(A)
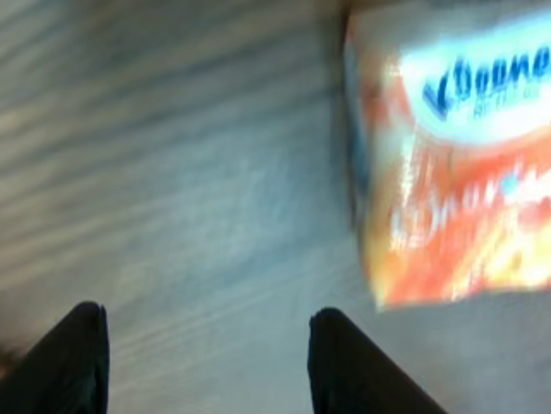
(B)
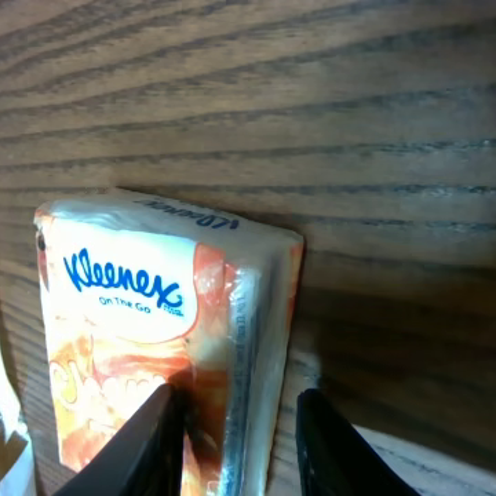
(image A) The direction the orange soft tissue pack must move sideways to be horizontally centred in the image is left.
